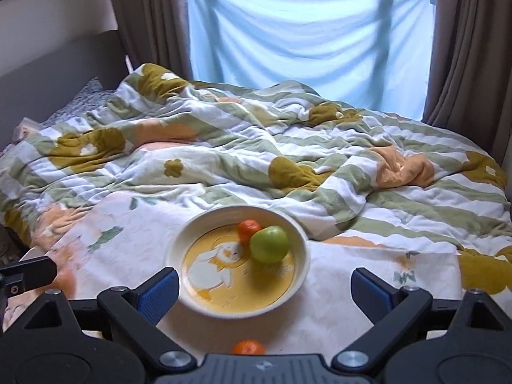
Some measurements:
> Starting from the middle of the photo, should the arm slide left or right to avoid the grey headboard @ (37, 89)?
right
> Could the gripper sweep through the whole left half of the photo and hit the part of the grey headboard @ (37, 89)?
yes
